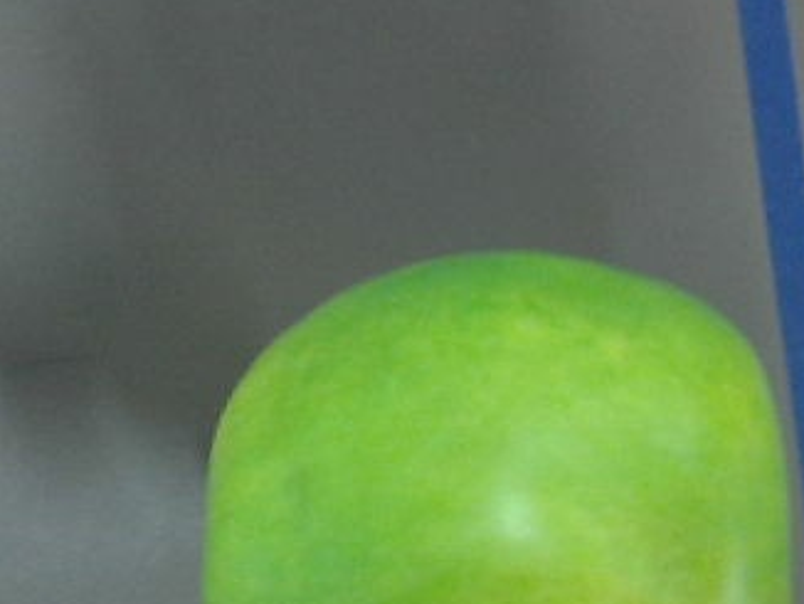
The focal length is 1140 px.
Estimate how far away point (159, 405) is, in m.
0.208
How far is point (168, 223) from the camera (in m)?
0.205
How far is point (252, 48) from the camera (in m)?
0.205
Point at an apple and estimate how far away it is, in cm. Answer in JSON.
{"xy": [499, 555], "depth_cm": 12.8}
